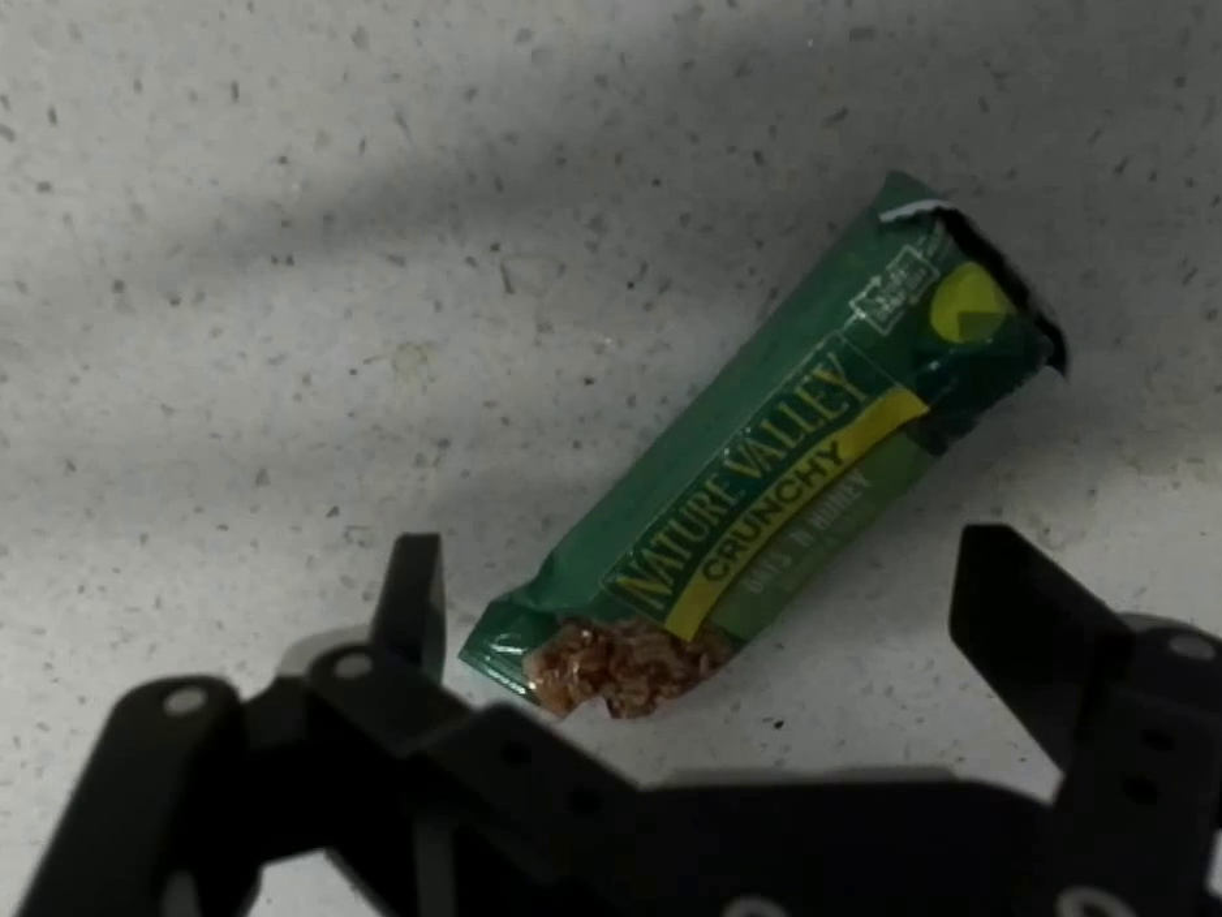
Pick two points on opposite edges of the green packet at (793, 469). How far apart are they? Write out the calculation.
True size ≈ 12.2 cm
Opposite edges: (572, 708), (997, 252)
Size in pixels = sqrt((997 - 572)^2 + (708 - 252)^2) = 623 px
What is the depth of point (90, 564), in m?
0.200
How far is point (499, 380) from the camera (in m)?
0.188
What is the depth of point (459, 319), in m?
0.181
